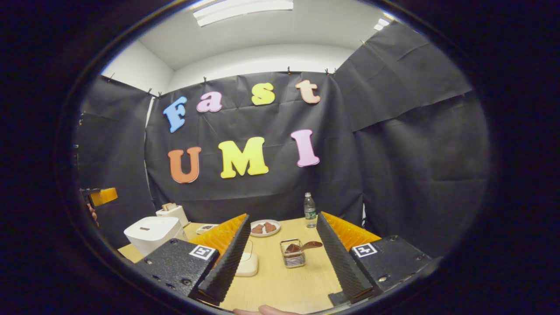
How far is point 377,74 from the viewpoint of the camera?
0.61 meters

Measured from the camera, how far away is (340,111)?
41.96 inches

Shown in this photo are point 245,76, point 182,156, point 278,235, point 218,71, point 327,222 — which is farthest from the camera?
point 218,71

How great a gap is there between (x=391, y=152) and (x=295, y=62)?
1382mm

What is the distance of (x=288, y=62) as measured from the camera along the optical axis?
1.18m

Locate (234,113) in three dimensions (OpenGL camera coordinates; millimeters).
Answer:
(-368, 420, -1013)

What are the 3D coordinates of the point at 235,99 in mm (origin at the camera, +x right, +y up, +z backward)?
(-376, 559, -1016)

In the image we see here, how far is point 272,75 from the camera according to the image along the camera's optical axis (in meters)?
1.07

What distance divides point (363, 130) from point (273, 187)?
0.83 meters

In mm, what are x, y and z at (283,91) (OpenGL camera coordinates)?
(20, 666, -1080)

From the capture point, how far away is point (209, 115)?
98.2 centimetres

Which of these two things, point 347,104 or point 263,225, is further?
point 347,104

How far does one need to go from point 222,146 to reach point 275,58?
1.36 meters

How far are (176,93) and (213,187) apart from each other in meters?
1.09

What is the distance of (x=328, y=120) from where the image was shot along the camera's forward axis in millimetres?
1063

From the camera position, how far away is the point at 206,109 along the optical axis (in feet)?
3.21

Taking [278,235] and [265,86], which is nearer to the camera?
[278,235]

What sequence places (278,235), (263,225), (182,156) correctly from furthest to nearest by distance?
(182,156) > (263,225) > (278,235)

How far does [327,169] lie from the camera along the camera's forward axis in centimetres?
102.9

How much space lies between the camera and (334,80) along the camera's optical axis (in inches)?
43.62

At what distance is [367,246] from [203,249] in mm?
108

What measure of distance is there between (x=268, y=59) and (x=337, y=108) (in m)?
1.11
